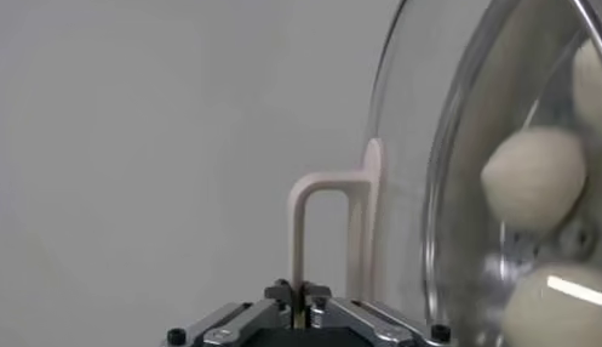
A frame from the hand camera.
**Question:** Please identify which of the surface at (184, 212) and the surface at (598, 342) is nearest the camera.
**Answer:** I'd say the surface at (598, 342).

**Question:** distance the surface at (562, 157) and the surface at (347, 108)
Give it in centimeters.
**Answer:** 31.2 cm or so.

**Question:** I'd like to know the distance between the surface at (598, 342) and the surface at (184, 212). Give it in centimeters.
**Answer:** Looks like 49.5 cm.

